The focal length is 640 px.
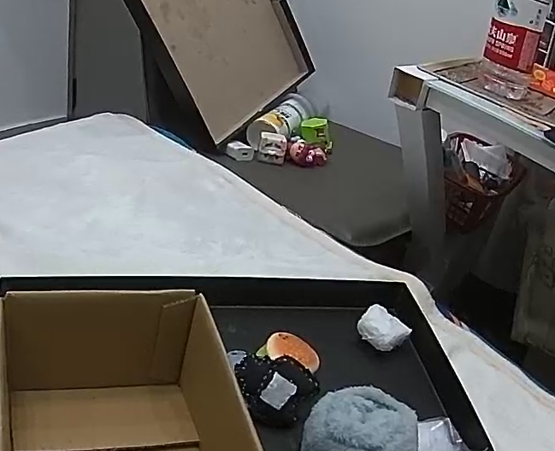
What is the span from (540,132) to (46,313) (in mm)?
507

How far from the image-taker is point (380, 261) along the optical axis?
0.915m

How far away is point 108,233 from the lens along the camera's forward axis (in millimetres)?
731

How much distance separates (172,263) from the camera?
696 millimetres

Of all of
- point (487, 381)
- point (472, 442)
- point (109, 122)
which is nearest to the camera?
point (472, 442)

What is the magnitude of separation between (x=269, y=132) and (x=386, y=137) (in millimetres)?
307

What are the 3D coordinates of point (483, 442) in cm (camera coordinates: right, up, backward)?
(18.4, -17.6, -50.7)

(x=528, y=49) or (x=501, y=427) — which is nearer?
(x=501, y=427)

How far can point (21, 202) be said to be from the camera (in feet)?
2.495

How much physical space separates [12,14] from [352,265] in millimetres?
1475

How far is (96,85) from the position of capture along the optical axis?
192.8cm

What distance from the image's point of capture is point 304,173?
1.052 m

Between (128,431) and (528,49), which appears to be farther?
(528,49)

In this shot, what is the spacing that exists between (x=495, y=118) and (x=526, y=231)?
0.489 m

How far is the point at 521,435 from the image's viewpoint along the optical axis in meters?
0.559

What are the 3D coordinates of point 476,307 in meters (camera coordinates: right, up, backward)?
(0.359, -0.134, -1.093)

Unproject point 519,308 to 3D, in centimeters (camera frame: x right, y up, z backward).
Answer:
(39.7, -11.9, -97.6)

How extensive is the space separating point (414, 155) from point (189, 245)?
0.308m

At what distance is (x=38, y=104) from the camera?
6.336ft

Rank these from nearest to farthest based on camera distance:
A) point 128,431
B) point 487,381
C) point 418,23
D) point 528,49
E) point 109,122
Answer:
point 128,431, point 487,381, point 528,49, point 109,122, point 418,23

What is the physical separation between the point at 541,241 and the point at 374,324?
470 mm

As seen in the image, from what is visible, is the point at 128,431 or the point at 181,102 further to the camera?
the point at 181,102

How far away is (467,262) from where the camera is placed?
114.3 centimetres
